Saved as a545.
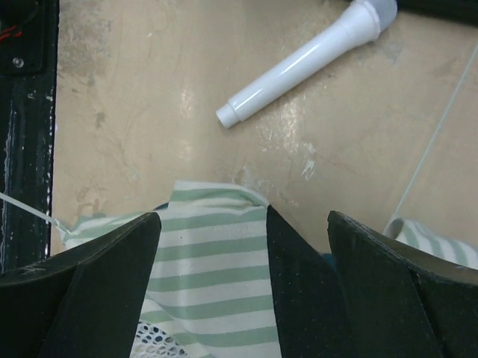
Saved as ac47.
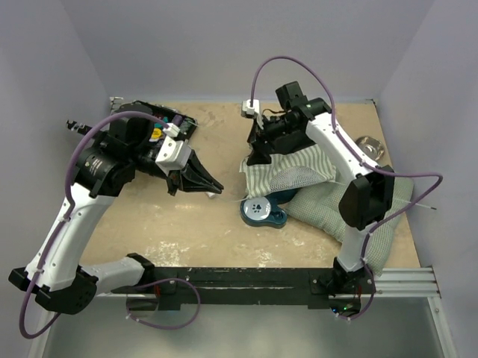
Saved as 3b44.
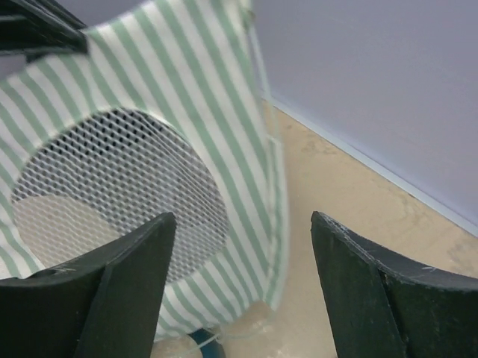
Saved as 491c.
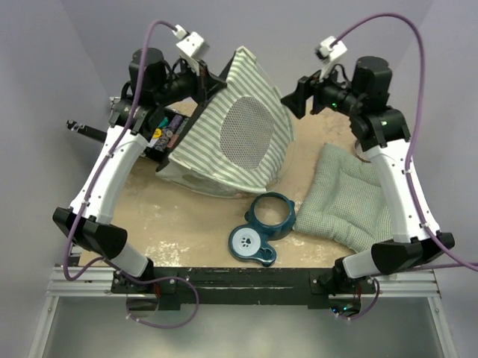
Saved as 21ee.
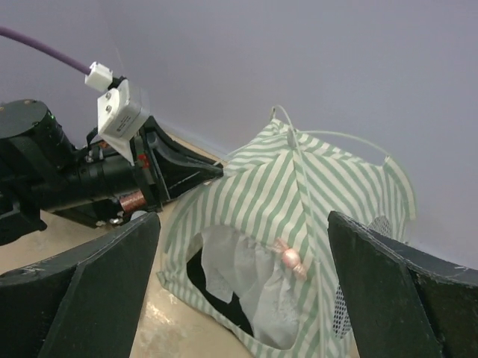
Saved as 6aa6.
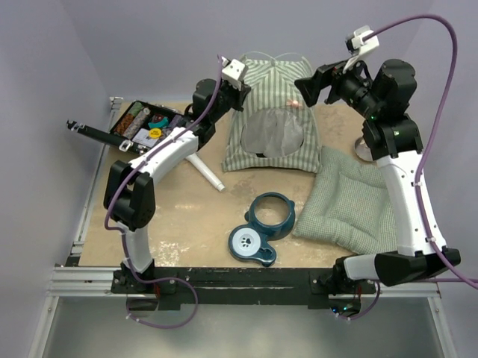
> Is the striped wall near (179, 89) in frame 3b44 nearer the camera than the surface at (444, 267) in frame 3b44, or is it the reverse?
The striped wall near (179, 89) in frame 3b44.
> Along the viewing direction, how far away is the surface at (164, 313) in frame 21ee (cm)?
56.6 cm.
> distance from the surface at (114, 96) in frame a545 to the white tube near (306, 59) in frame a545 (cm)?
25.8 cm.
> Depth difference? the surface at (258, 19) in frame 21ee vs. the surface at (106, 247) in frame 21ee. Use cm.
43.0 cm.
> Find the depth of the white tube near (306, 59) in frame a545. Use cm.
33.3 cm.
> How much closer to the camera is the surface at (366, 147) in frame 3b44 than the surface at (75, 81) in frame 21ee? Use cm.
14.5 cm.
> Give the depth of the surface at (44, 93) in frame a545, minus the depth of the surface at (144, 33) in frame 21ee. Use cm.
-31.9 cm.
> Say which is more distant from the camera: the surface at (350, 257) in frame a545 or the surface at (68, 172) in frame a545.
The surface at (68, 172) in frame a545.
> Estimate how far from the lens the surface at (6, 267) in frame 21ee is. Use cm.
63.5 cm.
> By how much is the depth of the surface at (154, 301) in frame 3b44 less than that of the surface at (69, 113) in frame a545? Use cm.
29.2 cm.
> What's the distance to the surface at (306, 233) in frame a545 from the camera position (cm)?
34.3 cm.
